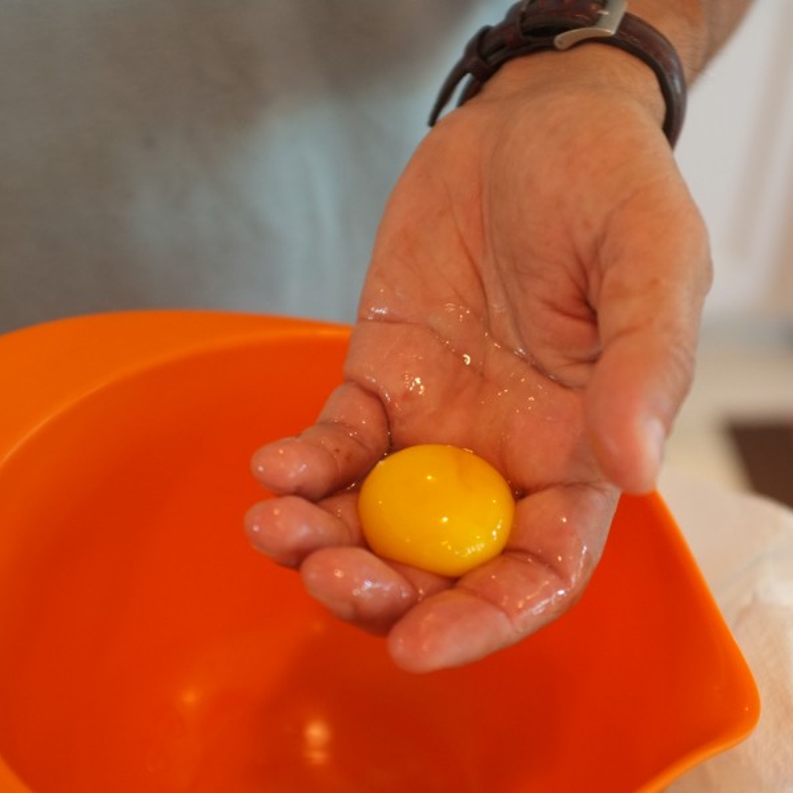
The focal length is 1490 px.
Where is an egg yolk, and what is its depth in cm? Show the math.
Pixel: (435, 508)
Edges: (359, 500), (512, 518)
Size in pixels = √((512 - 359)² + (518 - 500)²) = 154 px
Real size ≈ 3.8 cm
Depth = focal length × real size / size in pixels = 1490 × 3.8 / 154 = 36.8 cm
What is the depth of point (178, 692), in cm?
41.0
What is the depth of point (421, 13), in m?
0.45
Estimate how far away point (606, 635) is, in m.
0.37
